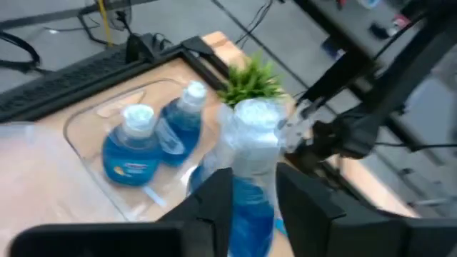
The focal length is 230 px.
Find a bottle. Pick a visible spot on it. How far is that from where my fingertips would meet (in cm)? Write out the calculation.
Where the fingertips would meet: at (251, 171), depth ~ 11.0 cm
Bottle: at (131, 150), depth ~ 26.3 cm
Forward = object depth - fingertip depth = 26.3 - 11.0 = 15.3 cm
Right of the fingertips ~ -12.3 cm
Down from the fingertips ~ 0.4 cm
Total distance = sqrt(forward**2 + right**2 + down**2) = sqrt(15.3**2 + (-12.3)**2 + 0.4**2) = 19.6 cm
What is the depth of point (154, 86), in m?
0.458
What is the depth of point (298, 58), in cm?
240.8
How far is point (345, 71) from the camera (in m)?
0.721
